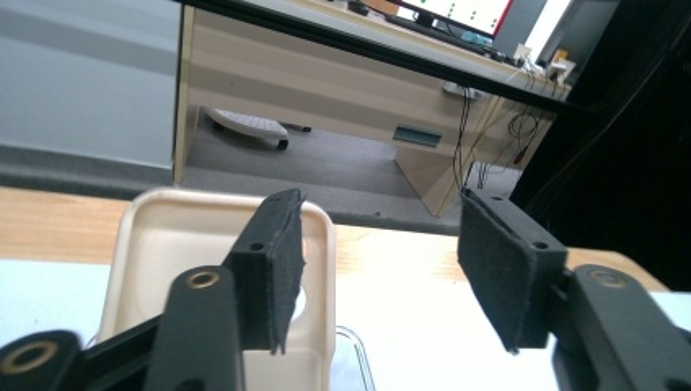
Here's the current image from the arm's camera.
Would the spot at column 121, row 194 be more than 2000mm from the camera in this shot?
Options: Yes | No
No
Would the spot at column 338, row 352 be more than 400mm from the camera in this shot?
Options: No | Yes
No
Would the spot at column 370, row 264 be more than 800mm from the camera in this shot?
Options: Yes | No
No
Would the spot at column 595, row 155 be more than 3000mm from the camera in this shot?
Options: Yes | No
No
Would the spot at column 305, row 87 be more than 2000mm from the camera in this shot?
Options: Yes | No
No
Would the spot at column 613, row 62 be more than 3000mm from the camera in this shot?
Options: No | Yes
No
